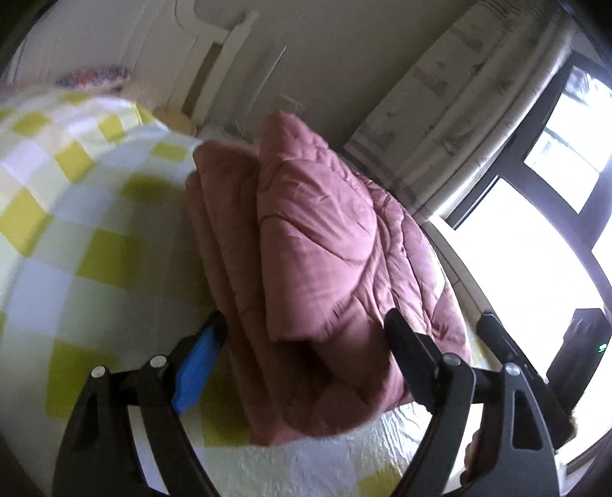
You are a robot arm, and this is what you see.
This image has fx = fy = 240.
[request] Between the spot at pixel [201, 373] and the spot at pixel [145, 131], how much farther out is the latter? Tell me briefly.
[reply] By about 24.6 cm.
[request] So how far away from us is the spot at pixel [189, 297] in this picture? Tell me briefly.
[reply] About 18.6 cm.
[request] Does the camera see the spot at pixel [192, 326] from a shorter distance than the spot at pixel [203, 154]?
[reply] yes
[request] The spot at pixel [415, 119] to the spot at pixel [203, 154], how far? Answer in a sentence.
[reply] I'd say 97.9 cm.
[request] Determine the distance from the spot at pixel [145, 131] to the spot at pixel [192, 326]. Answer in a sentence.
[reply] I get 38.5 cm.
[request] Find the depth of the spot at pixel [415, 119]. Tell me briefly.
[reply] 82.9 cm from the camera.
